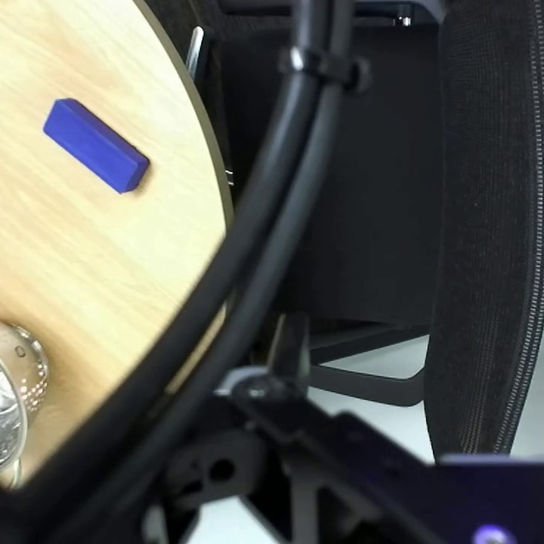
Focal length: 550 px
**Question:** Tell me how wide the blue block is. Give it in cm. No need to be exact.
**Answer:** Approx. 5 centimetres

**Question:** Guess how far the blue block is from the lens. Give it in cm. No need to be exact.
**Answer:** Approx. 66 centimetres

